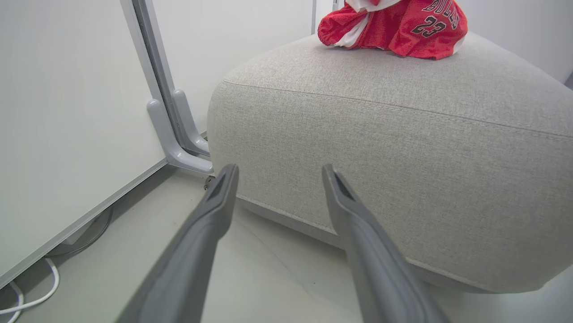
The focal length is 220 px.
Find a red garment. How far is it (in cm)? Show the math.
Location: (416, 28)
Opposite edges: (318, 29), (467, 29)
Size in pixels = 467 − 318 = 149 px
True size ≈ 20.8 cm
Distance from the camera = focal length × true size ÷ size in pixels = 220 × 20.8 ÷ 149 = 30.7 cm
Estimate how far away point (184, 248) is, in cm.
6.5
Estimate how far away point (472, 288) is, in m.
0.293
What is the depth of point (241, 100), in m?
0.331
